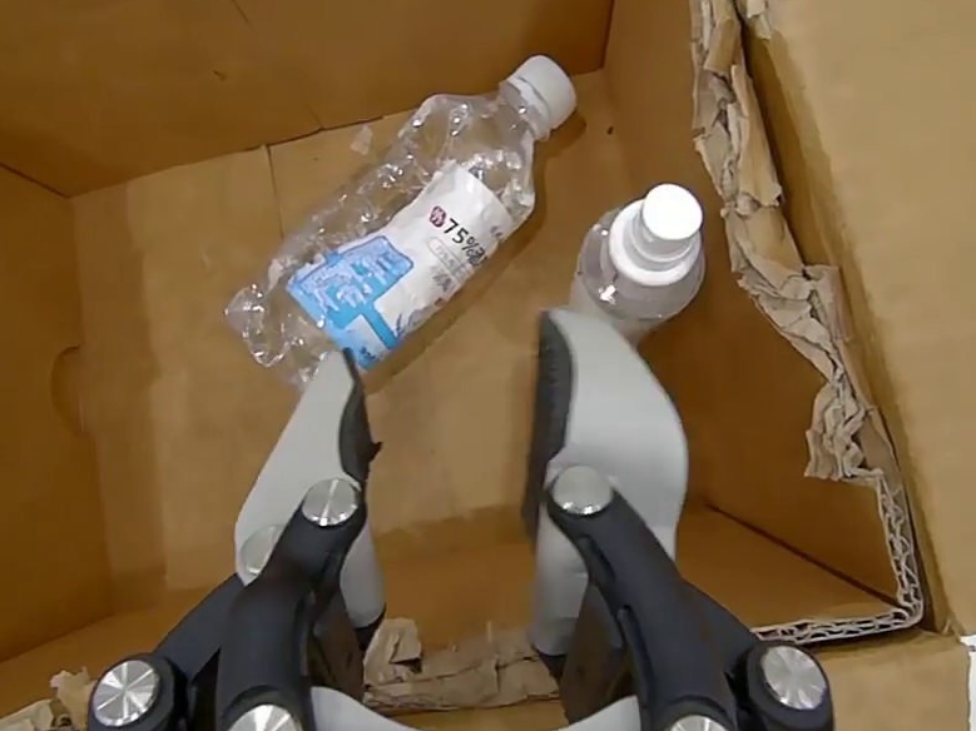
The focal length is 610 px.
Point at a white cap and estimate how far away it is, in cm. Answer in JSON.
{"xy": [541, 79], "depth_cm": 26.9}
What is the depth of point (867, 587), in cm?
14.5
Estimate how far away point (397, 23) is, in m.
0.25
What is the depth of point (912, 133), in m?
0.13
